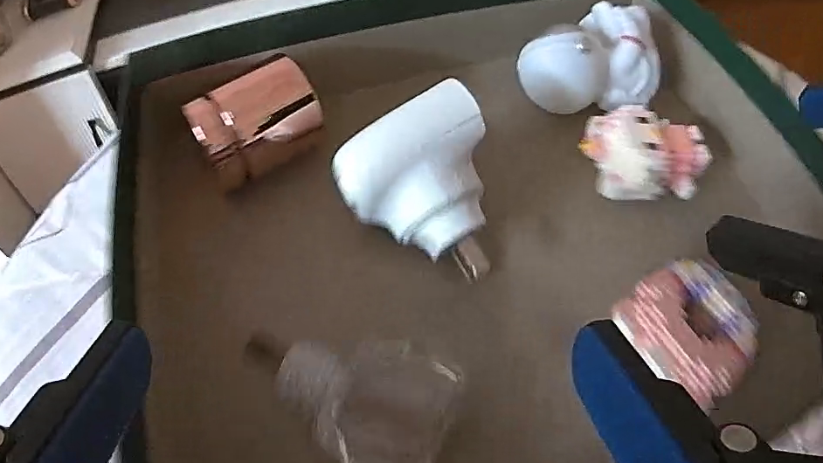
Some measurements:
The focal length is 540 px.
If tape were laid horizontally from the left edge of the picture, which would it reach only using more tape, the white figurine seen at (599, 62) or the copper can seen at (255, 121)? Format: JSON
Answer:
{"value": "the white figurine"}
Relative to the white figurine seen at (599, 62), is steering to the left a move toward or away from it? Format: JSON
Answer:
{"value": "away from"}
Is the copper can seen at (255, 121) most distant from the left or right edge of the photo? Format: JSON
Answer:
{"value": "right"}
